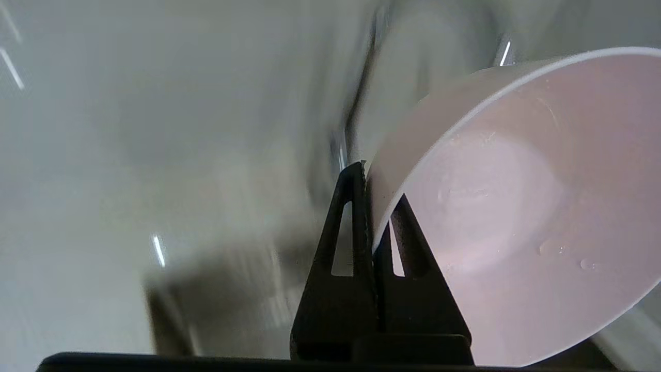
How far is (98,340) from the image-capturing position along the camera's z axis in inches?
13.38

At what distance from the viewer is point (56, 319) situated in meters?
0.33

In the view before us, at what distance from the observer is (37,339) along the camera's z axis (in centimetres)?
32.4
